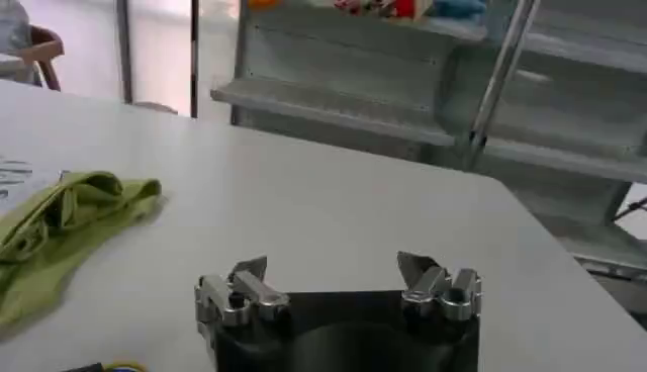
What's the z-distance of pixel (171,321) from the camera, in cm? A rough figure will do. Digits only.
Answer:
26
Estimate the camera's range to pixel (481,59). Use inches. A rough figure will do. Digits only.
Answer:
52
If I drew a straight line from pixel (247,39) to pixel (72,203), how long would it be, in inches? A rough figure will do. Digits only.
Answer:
52
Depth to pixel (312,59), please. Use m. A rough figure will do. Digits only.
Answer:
1.47
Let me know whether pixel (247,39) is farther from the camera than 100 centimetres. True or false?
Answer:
True
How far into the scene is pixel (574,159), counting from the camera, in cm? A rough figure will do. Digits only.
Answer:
125
